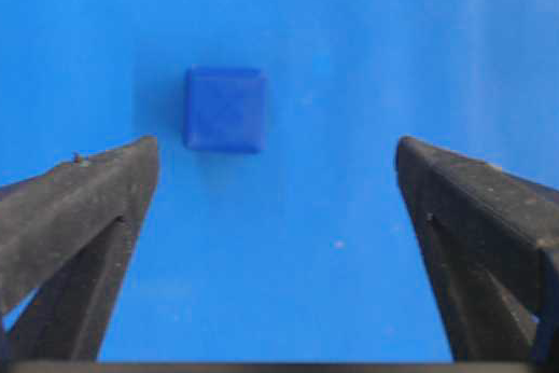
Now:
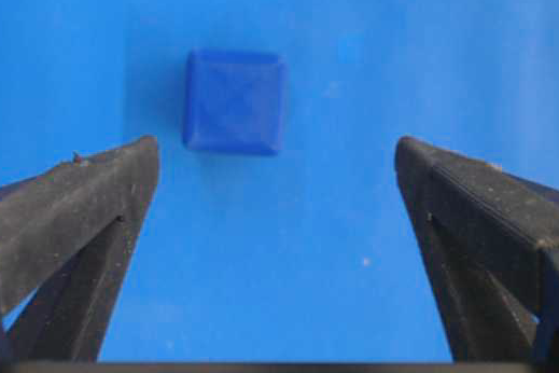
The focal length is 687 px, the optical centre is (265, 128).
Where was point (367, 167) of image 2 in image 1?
[340, 165]
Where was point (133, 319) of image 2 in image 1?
[140, 299]
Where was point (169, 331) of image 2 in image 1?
[171, 309]
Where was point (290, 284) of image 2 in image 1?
[275, 266]
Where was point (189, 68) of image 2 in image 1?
[187, 82]
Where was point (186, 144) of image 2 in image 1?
[186, 147]
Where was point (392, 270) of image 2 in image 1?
[362, 253]
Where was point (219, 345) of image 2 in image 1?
[214, 320]
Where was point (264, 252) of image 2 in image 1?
[252, 240]
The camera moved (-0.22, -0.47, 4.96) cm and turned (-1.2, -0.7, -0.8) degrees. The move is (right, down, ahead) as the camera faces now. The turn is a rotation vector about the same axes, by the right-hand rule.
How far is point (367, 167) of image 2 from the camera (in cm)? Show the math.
Match in image 1: (340, 165)
Lens distortion: small
With the camera's turn undone = (340, 165) rotated by (1.2, 0.7, 0.8) degrees = (348, 152)
Shift in x = 348 - 367 = -19 px
Pixels from centre = 348 - 265 = 83 px
Depth = (focal length * move right - pixels from centre * move ahead) / shift = (687 * (-0.22) - 83 * 4.96) / (-19) = (-151.14 - 411.68) / (-19) = -562.82 / (-19) = 29.6 cm
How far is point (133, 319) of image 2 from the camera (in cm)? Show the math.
Match in image 1: (140, 299)
Lens distortion: small
With the camera's turn undone = (140, 299) rotated by (1.2, 0.7, 0.8) degrees = (147, 282)
Shift in y = 282 - 319 = -37 px
Pixels from centre = 282 - 128 = 154 px
Depth = (focal length * move down - pixels from centre * move ahead) / shift = (687 * (-0.47) - 154 * 4.96) / (-37) = (-322.89 - 763.84) / (-37) = -1086.73 / (-37) = 29.4 cm
